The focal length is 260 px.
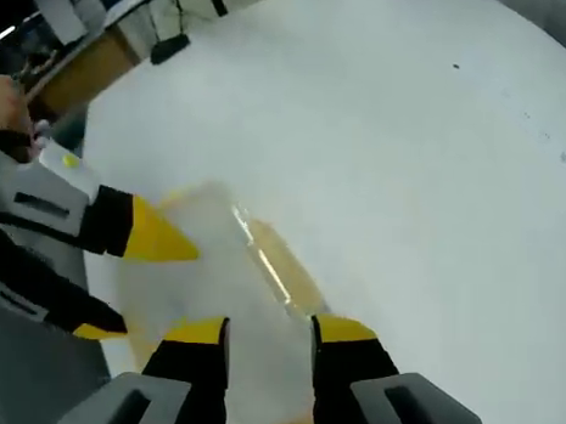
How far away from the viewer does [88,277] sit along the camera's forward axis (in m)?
0.251

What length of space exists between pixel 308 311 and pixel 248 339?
55mm

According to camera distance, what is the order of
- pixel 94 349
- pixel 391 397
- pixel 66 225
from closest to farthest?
pixel 391 397 → pixel 66 225 → pixel 94 349

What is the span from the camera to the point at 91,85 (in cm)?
131.1

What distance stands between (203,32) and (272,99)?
353 millimetres

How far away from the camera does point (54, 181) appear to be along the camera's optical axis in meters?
0.070

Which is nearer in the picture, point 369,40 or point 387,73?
point 387,73

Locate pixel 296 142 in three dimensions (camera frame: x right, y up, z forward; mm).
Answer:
(15, 74, 270)

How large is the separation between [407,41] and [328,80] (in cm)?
18.2

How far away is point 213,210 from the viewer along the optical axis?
0.835 feet

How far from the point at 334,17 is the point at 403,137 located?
32.8 centimetres

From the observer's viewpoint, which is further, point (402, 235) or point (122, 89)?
point (122, 89)

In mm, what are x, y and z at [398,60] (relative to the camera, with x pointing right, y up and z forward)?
(174, 219, 303)

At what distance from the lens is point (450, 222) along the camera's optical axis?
201mm

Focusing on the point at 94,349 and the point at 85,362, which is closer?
the point at 85,362

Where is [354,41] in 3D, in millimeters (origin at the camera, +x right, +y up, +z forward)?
(120, 271, 337)

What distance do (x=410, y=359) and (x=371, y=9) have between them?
1.926 ft

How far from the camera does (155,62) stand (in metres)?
0.433

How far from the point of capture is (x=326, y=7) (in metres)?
0.414

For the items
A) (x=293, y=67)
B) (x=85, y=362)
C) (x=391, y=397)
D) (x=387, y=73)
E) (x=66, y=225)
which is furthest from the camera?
(x=293, y=67)

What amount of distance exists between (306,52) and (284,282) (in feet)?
1.096

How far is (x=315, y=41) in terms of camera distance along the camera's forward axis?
35.4cm

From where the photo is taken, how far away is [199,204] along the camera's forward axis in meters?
0.262
